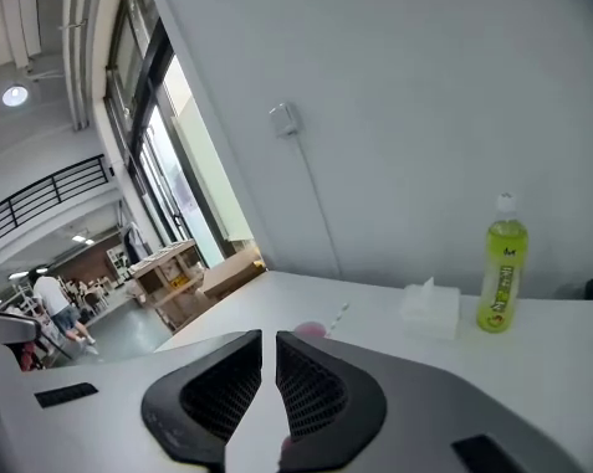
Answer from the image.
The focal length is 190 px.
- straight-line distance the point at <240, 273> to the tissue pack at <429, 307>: 0.659 meters.
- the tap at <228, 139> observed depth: Tap not visible.
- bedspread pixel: Not in frame.
